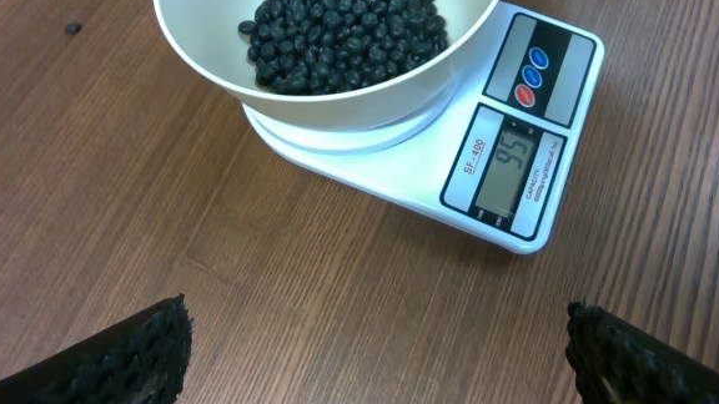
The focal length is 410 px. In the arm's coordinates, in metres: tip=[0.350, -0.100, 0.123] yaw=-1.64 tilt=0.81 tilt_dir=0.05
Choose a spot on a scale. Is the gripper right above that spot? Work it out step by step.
Scale: at (468, 161)
Going straight down, the gripper lands at: (416, 326)
Error right in the picture ≈ 0.032 m
Error up in the picture ≈ 0.088 m
Picture right, in the arm's axes = (cos(yaw), sin(yaw)) = (cos(-1.64), sin(-1.64)) = (-0.069, -0.998)
Picture up, in the arm's axes = (-sin(yaw), cos(yaw)) = (0.998, -0.069)
Move = error right × picture right + error up × picture up = 0.032 × (-0.069, -0.998) + 0.088 × (0.998, -0.069) = (0.086, -0.038) m
New position = tip + move = (0.350, -0.100) + (0.086, -0.038) = (0.436, -0.138) m
Length of the move = √(0.086² + (-0.038)²) = 0.094 m
Lined up (within 0.02 m)? 0.094 ≥ 0.02, so no
